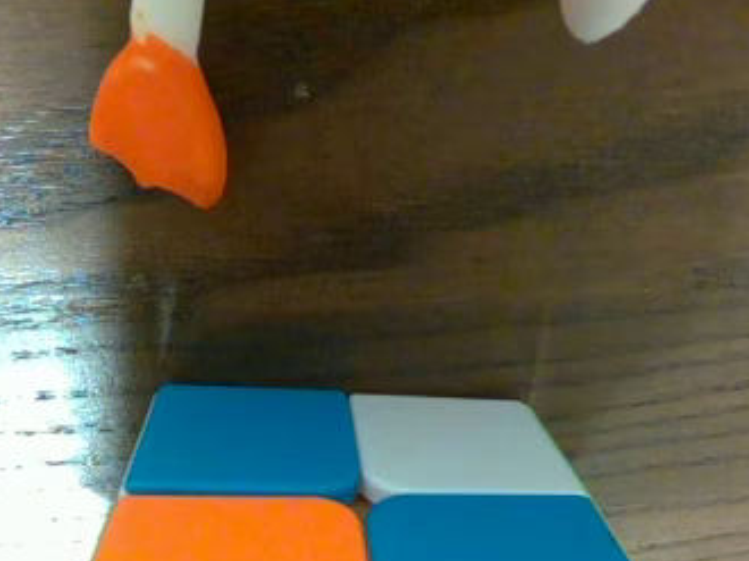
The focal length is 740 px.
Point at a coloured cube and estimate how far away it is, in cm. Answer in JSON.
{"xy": [441, 444], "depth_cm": 8.8}
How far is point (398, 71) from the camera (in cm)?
8.4
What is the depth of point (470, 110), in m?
0.087
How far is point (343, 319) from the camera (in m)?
0.095
